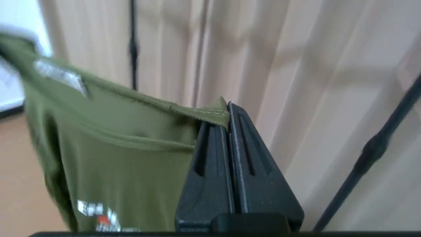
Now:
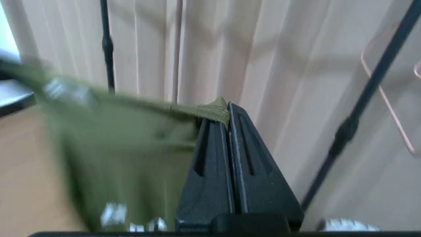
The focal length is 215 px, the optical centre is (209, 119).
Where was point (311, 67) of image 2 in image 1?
[337, 78]
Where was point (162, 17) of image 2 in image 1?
[186, 21]
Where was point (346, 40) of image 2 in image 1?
[378, 52]
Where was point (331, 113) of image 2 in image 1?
[356, 127]
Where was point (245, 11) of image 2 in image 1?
[271, 18]
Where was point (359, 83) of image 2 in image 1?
[390, 98]
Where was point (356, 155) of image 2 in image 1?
[381, 174]
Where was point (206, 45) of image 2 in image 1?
[229, 50]
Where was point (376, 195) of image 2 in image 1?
[403, 218]
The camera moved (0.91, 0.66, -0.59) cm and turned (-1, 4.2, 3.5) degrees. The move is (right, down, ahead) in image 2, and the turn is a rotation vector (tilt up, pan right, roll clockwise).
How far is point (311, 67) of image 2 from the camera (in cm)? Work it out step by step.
Match in image 1: (337, 78)
Lens distortion: small
Corrected for the turn = (337, 78) rotated by (1, -4.2, -3.5) degrees = (314, 69)
Disparity in x = 314 - 311 = 3 px, too small to triangulate
Estimated depth ≈ 61.7 cm
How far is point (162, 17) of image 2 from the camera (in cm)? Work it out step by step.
Match in image 1: (186, 21)
Lens distortion: small
Corrected for the turn = (186, 21) rotated by (1, -4.2, -3.5) degrees = (163, 17)
Disparity in x = 163 - 162 = 1 px, too small to triangulate
Estimated depth ≈ 70.0 cm
